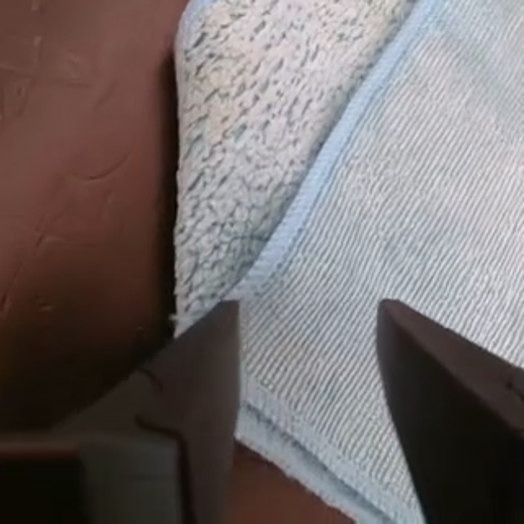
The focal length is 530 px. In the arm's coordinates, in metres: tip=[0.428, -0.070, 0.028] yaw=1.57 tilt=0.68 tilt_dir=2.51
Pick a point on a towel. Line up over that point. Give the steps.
Towel: at (482, 198)
Spot straight below the gripper: (266, 328)
Error right in the image ≈ 0.073 m
Error up in the image ≈ 0.040 m
Image right, in the arm's axes = (cos(yaw), sin(yaw)) = (cos(1.57), sin(1.57)) = (0.001, 1.000)
Image up, in the arm's axes = (-sin(yaw), cos(yaw)) = (-1.000, 0.001)
Move = error right * image right + error up * image up = 0.073 * (0.001, 1.000) + 0.040 * (-1.000, 0.001) = (-0.040, 0.073) m
Goal = tip + move = (0.428, -0.070) + (-0.040, 0.073) = (0.388, 0.003) m
Length of the move = sqrt((-0.040)^2 + 0.073^2) = 0.083 m
Lined up already (within 0.02 m)? 0.083 >= 0.02, so no
